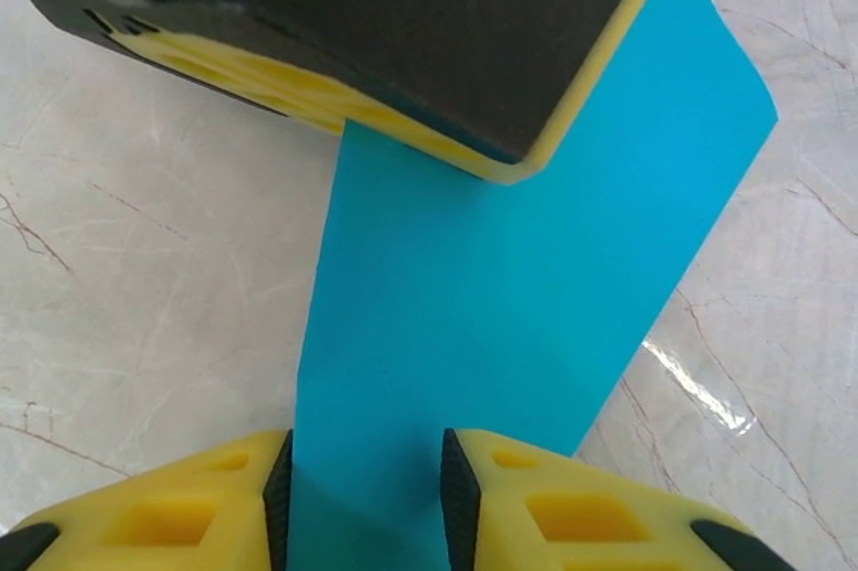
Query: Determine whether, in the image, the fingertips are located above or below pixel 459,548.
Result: Above.
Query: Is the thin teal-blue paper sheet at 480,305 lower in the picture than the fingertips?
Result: No.
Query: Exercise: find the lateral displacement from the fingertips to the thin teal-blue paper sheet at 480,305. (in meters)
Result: 0.021 meters right.
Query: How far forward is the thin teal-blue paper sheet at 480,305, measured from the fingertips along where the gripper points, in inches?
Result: Around 1.2 inches.
